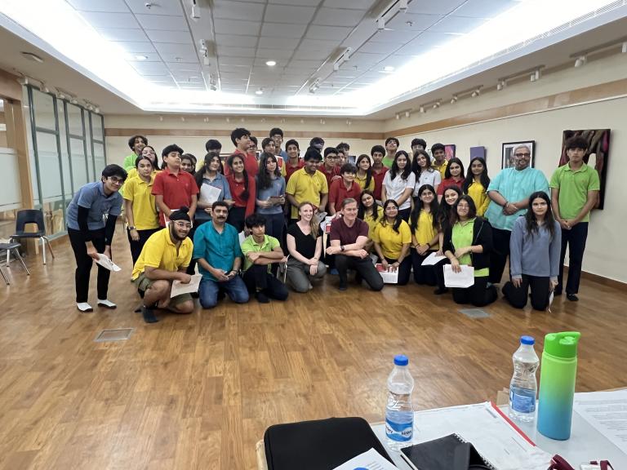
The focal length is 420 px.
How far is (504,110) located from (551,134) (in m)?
1.27

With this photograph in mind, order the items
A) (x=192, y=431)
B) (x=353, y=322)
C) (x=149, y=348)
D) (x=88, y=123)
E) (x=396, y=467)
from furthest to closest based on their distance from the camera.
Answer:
(x=88, y=123)
(x=353, y=322)
(x=149, y=348)
(x=192, y=431)
(x=396, y=467)

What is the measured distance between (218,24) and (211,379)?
192 inches

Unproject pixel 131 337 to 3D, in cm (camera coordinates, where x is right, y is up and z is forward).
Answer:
(-159, -89, 366)

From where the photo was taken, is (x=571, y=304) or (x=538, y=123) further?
(x=538, y=123)

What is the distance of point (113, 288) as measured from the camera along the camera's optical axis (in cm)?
518

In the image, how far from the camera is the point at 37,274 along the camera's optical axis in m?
5.92

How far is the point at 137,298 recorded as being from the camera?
4773 mm

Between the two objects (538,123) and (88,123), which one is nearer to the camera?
(538,123)

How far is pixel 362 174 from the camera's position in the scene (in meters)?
6.09

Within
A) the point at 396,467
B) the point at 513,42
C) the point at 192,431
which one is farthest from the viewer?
the point at 513,42

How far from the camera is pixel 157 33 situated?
20.3ft

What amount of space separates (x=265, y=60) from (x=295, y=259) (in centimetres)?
438

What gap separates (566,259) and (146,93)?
1032cm

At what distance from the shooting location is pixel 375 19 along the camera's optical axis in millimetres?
5637

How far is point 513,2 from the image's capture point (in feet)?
16.8

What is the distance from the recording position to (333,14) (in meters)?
5.41

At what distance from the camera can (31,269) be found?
621 cm

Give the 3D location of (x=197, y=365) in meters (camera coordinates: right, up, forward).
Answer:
(-0.86, -0.97, 3.12)

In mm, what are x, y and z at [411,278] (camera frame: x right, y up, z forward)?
(1343, -601, 5793)

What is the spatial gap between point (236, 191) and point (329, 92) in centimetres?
703

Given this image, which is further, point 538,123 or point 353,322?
point 538,123

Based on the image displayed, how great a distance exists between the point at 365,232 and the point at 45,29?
5.27 metres
